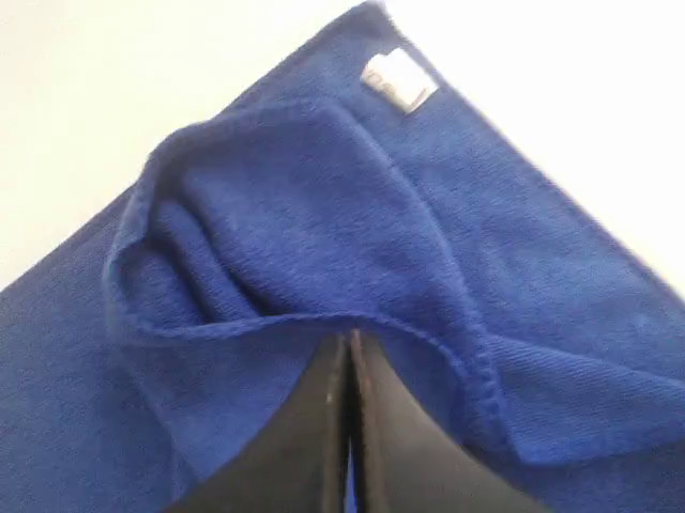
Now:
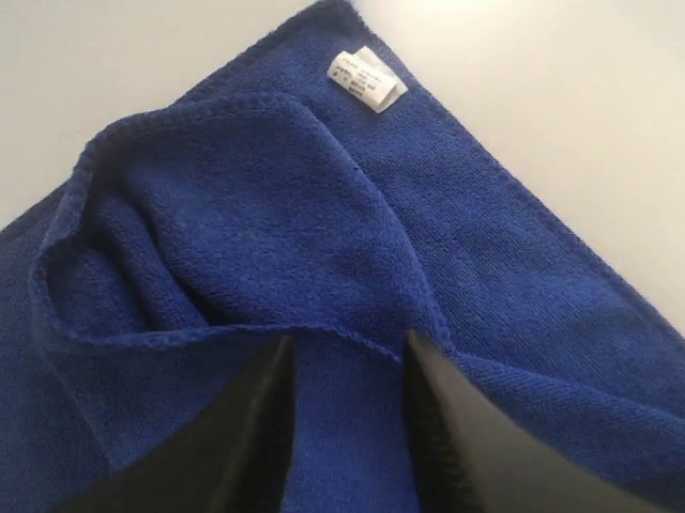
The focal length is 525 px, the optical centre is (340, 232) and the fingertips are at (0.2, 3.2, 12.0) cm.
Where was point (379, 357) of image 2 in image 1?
[415, 340]
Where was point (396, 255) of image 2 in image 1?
[429, 246]
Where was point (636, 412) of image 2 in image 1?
[653, 383]
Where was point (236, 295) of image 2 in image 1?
[283, 288]
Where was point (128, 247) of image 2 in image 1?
[186, 248]
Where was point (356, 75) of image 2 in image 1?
[389, 77]
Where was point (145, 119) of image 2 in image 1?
[199, 129]
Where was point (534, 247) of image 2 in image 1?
[557, 234]
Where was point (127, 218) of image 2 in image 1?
[185, 222]
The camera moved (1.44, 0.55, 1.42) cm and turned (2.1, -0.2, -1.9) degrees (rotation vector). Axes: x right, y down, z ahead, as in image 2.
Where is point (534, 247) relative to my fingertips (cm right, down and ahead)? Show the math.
Match in image 1: (557, 234)
Lens distortion: small
Corrected for the turn = (557, 234) rotated by (-2.1, 0.2, 1.9) degrees = (559, 261)
Disparity in x = 559 - 534 = 25 px
Pixels from centre = 559 - 340 = 219 px
Depth = (focal length * move right - pixels from centre * move ahead) / disparity = (525 * 1.44 - 219 * 1.42) / 25 = (756 - 310.98) / 25 = 445.02 / 25 = 17.8 cm
Right of the camera = (x - centre x) * depth / focal length = (534 - 340) * 17.8 / 525 = 6.6 cm
Down from the camera = (y - centre y) * depth / focal length = (247 - 232) * 17.8 / 525 = 0.5 cm
Offset = (right, down, depth) - fingertips = (6.6, 0.5, 17.8) - (0.2, 3.2, 12.0) = (6.4, -2.7, 5.8) cm
If I closed now, would that point be between the fingertips? no
